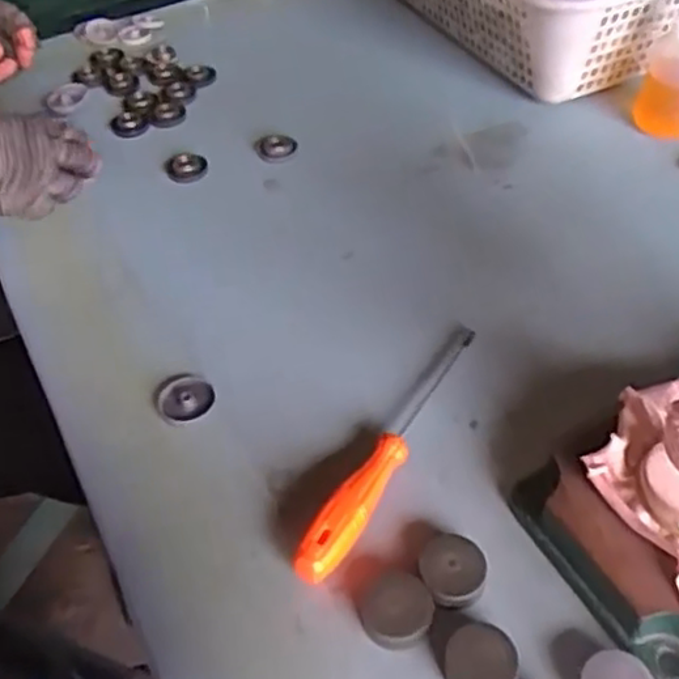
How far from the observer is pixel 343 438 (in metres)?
0.487

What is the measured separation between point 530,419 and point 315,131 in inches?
13.94

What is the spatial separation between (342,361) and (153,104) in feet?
1.219

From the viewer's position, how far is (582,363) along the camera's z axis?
52.1cm

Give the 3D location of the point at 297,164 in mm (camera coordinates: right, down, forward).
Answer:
(-35, -150, 681)

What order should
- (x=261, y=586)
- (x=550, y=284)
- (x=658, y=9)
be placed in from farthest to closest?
(x=658, y=9) → (x=550, y=284) → (x=261, y=586)

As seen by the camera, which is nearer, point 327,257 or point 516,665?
point 516,665

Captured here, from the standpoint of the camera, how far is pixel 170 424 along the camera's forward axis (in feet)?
1.653

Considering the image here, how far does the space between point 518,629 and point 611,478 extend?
8.6 centimetres

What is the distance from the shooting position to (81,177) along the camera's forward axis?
644mm

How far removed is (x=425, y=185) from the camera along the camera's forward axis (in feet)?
2.127

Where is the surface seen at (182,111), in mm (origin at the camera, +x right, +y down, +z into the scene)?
(-144, -211, 739)

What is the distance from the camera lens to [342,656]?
411 mm

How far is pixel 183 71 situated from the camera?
786 mm

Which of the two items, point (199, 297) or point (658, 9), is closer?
point (199, 297)

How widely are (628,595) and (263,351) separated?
0.256 metres

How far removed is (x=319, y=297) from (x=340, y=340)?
0.154 ft

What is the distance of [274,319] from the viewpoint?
0.550 m

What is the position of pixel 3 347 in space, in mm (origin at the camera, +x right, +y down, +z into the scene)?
(-294, 2, 741)

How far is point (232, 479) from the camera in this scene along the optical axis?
47.5 cm

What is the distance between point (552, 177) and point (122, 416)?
37.7 cm

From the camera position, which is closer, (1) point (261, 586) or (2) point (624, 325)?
(1) point (261, 586)

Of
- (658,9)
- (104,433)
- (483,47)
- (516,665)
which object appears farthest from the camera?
(483,47)
